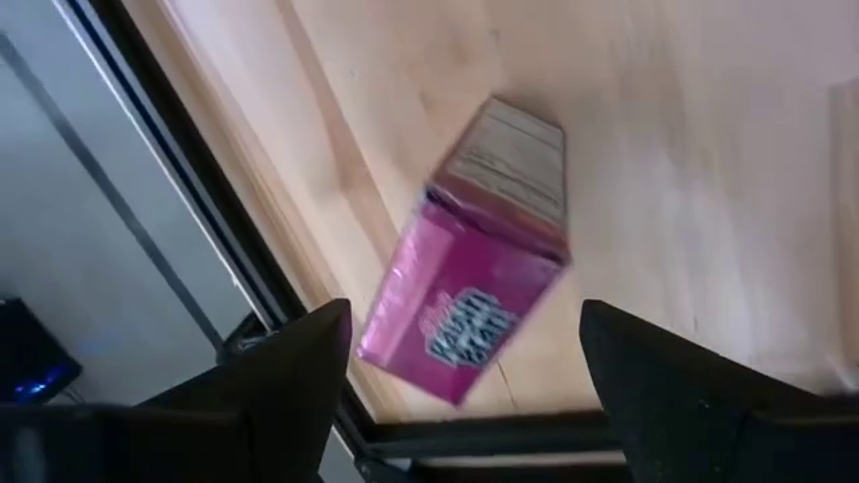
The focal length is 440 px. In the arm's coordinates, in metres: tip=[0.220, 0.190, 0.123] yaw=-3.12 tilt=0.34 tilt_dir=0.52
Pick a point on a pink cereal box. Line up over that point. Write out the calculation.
Pink cereal box: at (470, 287)
Where the gripper would land: (483, 292)
Gap right in the picture ≈ -0.003 m
Gap up in the picture ≈ 0.001 m
Picture right, in the arm's axes = (cos(yaw), sin(yaw)) = (cos(-3.12), sin(-3.12)) = (-1.000, -0.022)
Picture up, in the arm's axes = (-sin(yaw), cos(yaw)) = (0.022, -1.000)
Move = gap right × picture right + gap up × picture up = -0.003 × (-1.000, -0.022) + 0.001 × (0.022, -1.000) = (0.003, -0.001) m
Target = tip + move = (0.220, 0.190) + (0.003, -0.001) = (0.223, 0.189) m
Distance to move = √(0.003² + (-0.001)²) = 0.003 m
Lined up already (within 0.02 m)? 0.003 < 0.02, so yes
